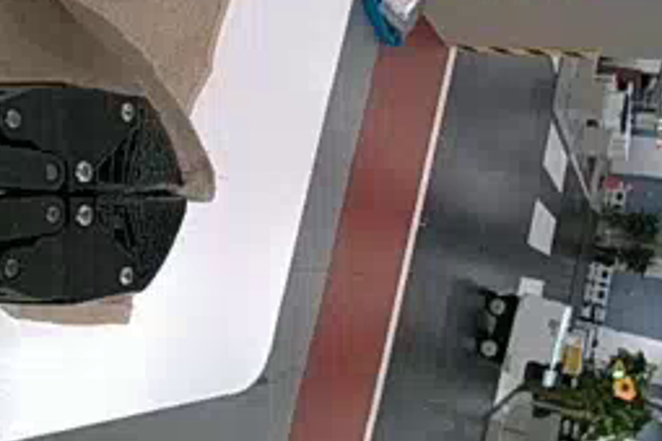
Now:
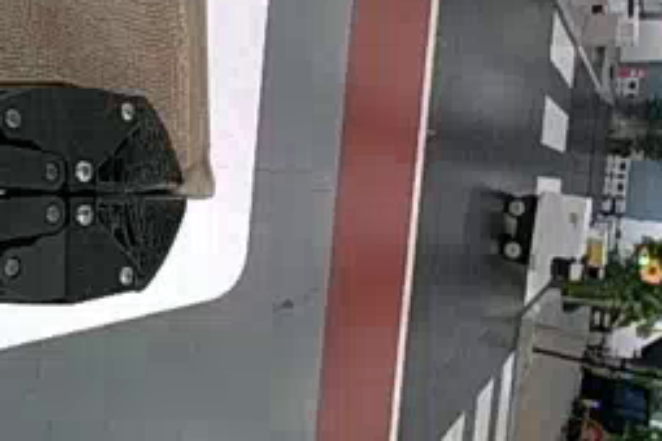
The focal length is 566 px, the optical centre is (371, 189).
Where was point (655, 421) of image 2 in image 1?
out of view
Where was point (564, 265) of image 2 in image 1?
[538, 370]
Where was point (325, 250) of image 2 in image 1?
[308, 329]
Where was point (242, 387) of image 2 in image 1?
out of view
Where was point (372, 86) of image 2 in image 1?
[374, 176]
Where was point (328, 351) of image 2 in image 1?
[296, 432]
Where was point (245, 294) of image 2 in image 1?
hidden
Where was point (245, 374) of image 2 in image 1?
out of view
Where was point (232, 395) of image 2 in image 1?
out of view
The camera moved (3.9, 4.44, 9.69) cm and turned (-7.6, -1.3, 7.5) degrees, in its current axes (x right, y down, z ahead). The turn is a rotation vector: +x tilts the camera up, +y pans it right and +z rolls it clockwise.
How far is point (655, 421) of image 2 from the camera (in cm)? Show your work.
Same point in image 1: out of view, so can't triangulate
Depth by eye ≈ 1268.7 cm
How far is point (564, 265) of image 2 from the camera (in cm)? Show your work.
Same point in image 1: (538, 370)
Lens distortion: small
Without the rotation = (538, 370) rotated by (7.6, 1.3, -7.5) degrees = (564, 268)
Disparity in y = 268 - 265 = 3 px, too small to triangulate
Depth by eye ≈ 478.1 cm
